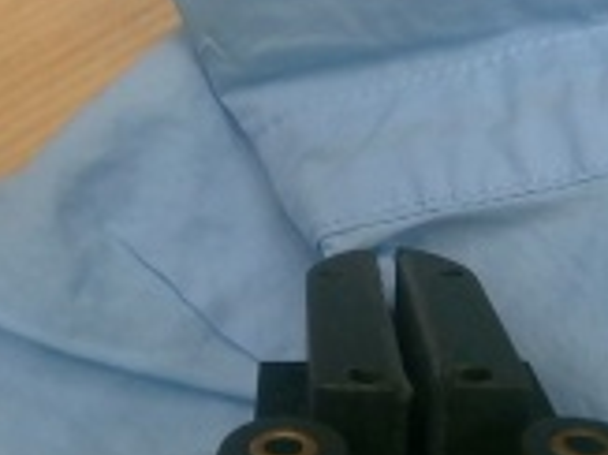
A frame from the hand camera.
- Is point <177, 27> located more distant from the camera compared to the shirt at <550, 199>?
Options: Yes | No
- Yes
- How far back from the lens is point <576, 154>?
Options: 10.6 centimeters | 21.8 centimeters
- 10.6 centimeters
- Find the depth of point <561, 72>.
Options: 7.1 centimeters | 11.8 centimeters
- 11.8 centimeters
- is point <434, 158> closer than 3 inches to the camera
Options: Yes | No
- No
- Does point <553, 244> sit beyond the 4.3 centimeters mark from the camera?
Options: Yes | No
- Yes
